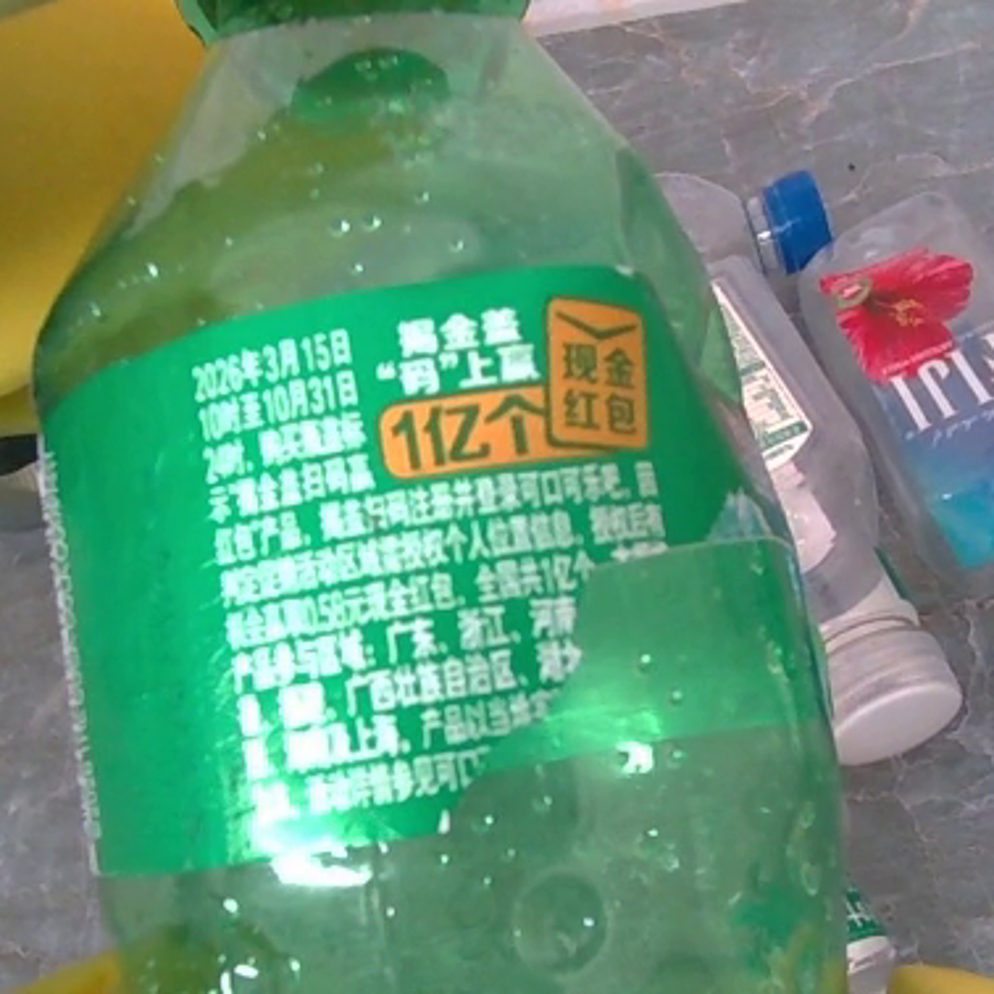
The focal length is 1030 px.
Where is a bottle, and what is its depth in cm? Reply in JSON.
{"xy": [453, 742], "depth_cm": 6.1}
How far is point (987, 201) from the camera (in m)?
0.380
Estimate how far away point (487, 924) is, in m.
0.061
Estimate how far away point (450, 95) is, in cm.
7.1
